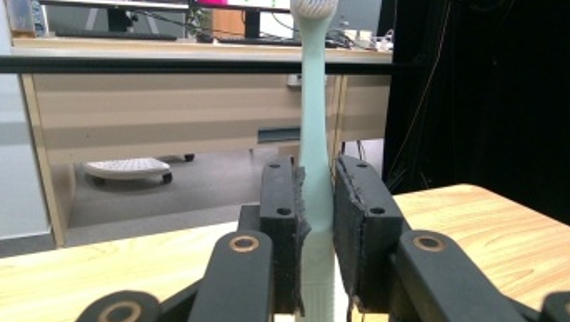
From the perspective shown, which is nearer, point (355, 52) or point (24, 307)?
point (24, 307)

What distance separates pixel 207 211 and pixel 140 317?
69.41 inches

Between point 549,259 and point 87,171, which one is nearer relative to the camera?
point 549,259

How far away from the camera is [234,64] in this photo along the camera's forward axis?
3.670 ft

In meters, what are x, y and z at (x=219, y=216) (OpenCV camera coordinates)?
(-0.316, 0.264, 1.726)

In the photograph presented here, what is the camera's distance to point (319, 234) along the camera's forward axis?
10.8cm

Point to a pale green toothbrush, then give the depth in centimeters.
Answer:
(314, 142), 12.0 centimeters

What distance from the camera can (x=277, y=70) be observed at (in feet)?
3.867

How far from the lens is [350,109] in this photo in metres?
1.728

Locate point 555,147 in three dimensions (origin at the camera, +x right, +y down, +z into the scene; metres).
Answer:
(0.897, -0.044, 1.206)

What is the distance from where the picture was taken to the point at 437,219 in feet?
1.459

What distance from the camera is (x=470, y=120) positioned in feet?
4.895

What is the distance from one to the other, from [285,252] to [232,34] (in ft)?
6.341

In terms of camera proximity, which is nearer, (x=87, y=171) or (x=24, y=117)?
(x=24, y=117)

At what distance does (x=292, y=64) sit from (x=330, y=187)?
113.0 centimetres

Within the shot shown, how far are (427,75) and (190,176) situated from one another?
1404 millimetres

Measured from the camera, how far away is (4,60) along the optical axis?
87.8 centimetres

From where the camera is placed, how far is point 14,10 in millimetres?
1113
